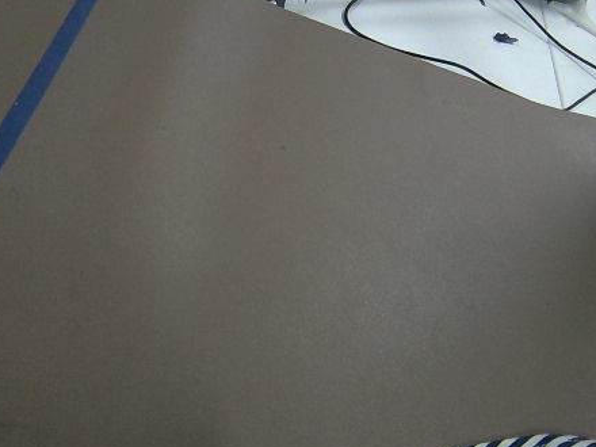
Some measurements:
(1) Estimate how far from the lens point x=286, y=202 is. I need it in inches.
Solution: Roughly 12.0 inches from the viewpoint.
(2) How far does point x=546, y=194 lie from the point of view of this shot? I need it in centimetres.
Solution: It's roughly 37.3 centimetres from the lens.
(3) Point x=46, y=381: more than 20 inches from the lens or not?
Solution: No.
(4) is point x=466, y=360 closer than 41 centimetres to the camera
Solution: Yes.
